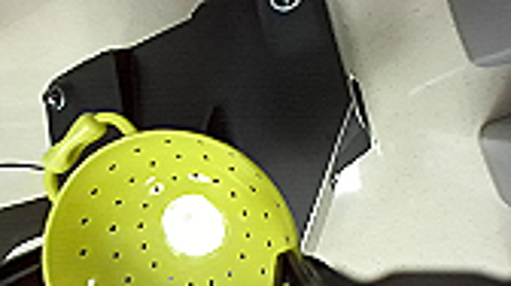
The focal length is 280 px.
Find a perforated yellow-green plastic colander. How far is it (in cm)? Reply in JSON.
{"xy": [147, 202], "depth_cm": 15.6}
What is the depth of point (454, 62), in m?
0.614
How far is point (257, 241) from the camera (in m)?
0.155
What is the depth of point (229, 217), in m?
0.159
